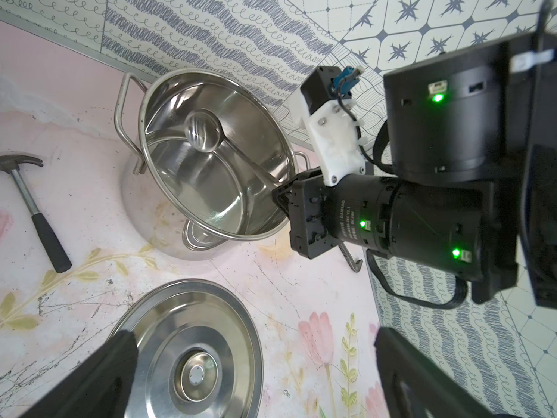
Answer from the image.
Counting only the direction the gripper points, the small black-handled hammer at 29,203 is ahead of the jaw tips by 0.239 m.
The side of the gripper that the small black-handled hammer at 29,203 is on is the left.
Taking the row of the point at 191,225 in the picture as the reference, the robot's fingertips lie below it.
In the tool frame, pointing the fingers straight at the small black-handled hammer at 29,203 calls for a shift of 0.304 m left and 0.068 m down.
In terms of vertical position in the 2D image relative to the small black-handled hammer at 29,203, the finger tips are further down.
